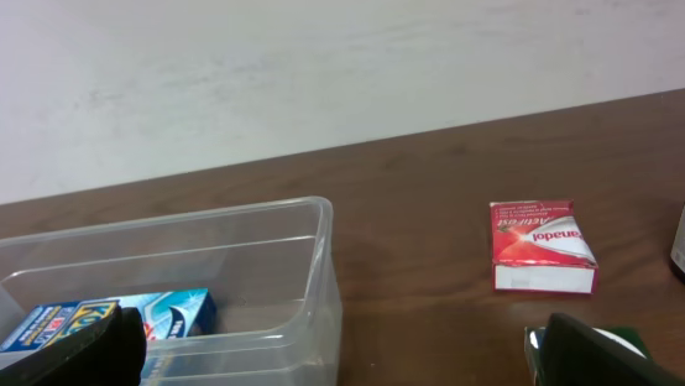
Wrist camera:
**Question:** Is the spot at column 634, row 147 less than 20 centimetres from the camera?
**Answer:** no

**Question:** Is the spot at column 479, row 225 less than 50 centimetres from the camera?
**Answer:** yes

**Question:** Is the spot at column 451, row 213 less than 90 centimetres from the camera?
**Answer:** yes

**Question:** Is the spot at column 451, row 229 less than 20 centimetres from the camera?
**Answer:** no

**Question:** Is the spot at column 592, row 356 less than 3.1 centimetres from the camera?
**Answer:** no

